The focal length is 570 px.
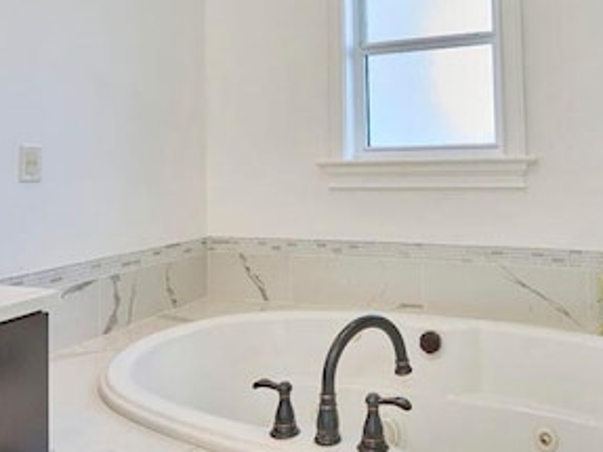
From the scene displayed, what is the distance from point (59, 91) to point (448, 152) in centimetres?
131

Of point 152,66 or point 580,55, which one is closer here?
point 580,55

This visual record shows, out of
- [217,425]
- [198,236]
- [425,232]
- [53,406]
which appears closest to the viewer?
[217,425]

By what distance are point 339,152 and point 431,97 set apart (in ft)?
1.36

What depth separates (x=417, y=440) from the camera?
1.82 metres

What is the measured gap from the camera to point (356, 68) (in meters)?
2.22

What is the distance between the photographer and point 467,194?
2.00m

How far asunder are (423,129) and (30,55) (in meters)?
1.32

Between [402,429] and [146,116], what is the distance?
4.68 ft

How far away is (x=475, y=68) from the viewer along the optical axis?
2.02 meters

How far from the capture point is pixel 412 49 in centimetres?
213

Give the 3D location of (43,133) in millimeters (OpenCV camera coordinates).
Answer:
(-765, -289, 1834)

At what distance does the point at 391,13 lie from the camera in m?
2.17

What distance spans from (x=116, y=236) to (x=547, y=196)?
1.50 meters

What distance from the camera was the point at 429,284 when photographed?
2071 mm

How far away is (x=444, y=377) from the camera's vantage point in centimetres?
184

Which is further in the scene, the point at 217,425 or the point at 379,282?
the point at 379,282

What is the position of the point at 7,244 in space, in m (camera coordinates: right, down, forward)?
(-0.82, 0.04, 1.76)

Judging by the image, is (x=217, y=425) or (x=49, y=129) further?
(x=49, y=129)

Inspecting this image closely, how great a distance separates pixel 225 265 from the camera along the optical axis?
248 cm

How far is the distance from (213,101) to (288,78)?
37cm

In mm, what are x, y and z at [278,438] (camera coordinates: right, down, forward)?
(-35, 411, 1177)

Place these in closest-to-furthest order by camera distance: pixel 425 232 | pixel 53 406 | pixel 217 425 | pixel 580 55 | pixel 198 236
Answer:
pixel 217 425 < pixel 53 406 < pixel 580 55 < pixel 425 232 < pixel 198 236
